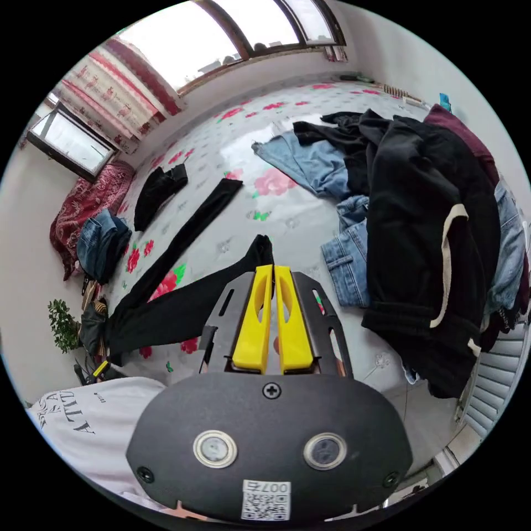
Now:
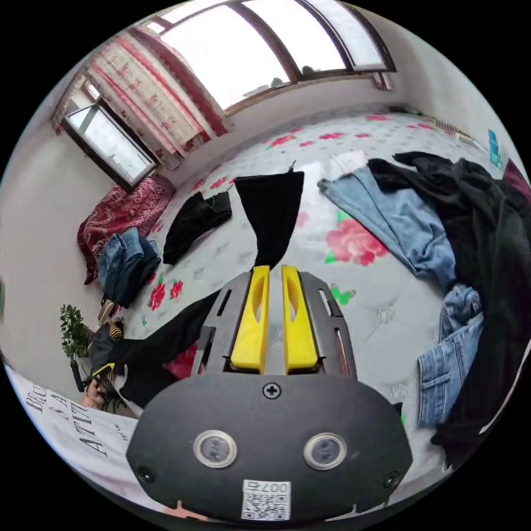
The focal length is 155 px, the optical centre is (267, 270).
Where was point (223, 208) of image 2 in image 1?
[180, 176]
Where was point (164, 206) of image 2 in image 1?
[127, 188]
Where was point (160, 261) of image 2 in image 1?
[131, 233]
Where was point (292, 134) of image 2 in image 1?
[241, 107]
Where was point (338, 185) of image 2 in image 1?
[268, 146]
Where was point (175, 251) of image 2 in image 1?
[143, 221]
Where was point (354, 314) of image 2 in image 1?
[270, 225]
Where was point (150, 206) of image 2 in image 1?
[113, 191]
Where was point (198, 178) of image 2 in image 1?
[156, 156]
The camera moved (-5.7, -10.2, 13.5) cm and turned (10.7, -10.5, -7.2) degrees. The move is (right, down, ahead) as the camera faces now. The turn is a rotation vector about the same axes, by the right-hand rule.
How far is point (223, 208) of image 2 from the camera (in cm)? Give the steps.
In image 1: (180, 176)
Lens distortion: too large to triangulate
Estimated depth ≈ 53.2 cm
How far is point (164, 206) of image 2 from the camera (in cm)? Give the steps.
In image 1: (127, 188)
Lens distortion: too large to triangulate
Estimated depth ≈ 118.8 cm
